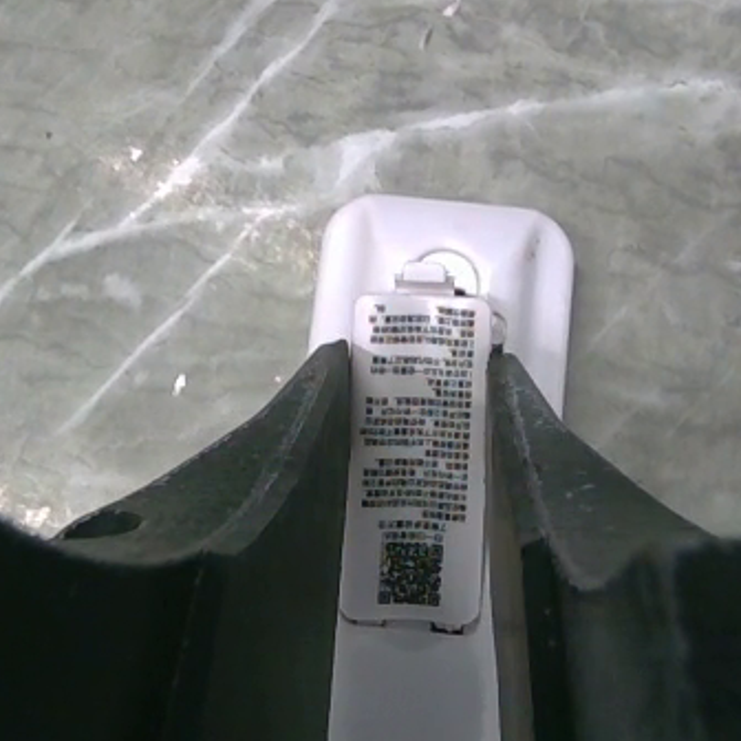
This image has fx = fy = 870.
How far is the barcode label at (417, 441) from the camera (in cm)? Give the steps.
Actual size ≈ 5.4 cm
Opposite edges: (409, 618), (425, 297)
Apparent size = √((425 − 409)² + (618 − 297)²) = 321 px
Depth = focal length × actual size ÷ apparent size = 870 × 5.4 ÷ 321 = 14.6 cm
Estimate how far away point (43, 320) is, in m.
0.177
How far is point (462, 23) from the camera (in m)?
0.191
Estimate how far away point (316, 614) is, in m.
0.099
